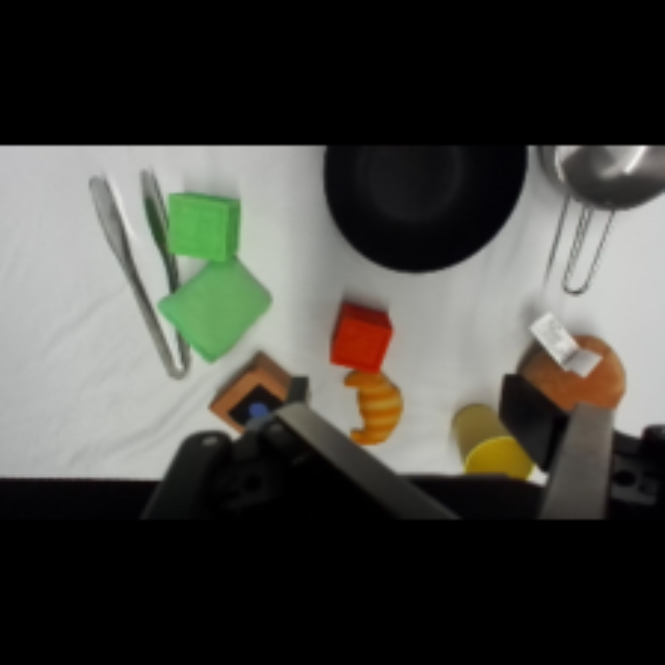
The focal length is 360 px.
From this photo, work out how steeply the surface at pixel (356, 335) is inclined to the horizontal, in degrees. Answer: 3 degrees
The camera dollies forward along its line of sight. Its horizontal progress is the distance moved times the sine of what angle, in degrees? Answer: 21 degrees
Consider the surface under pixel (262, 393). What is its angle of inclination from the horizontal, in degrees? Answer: 3 degrees
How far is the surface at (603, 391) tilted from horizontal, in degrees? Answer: 12 degrees
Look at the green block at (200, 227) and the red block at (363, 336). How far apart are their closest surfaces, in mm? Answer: 126 millimeters
